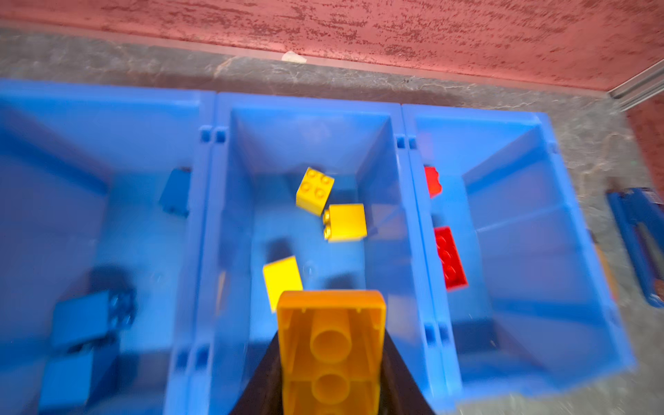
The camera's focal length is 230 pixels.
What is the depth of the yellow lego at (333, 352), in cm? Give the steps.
Actual span ≈ 3.2 cm
Edge pixels: (279, 352), (383, 352)
Span in pixels = 383 - 279 = 104 px
Depth = focal length · actual span / span in pixels = 230 · 3.2 / 104 = 7.1 cm
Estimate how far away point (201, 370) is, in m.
0.130
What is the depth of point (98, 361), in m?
0.191
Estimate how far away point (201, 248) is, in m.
0.148
